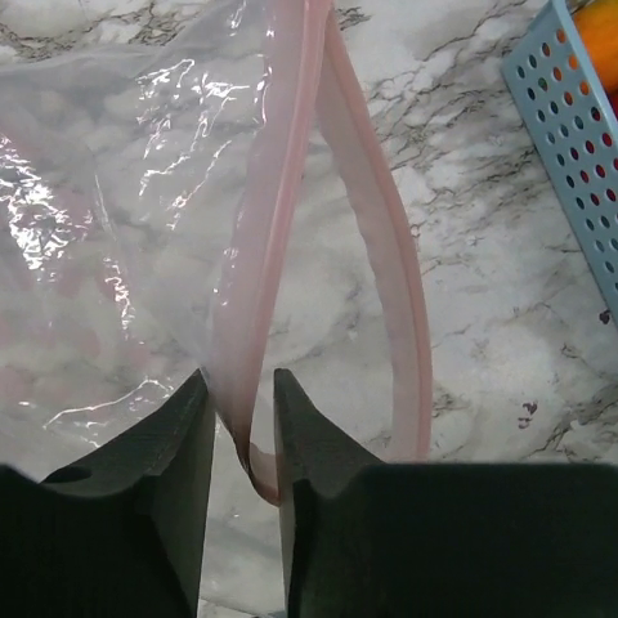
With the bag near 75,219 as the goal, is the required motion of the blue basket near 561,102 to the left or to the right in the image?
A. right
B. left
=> B
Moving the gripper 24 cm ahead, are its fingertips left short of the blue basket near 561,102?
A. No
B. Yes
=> A
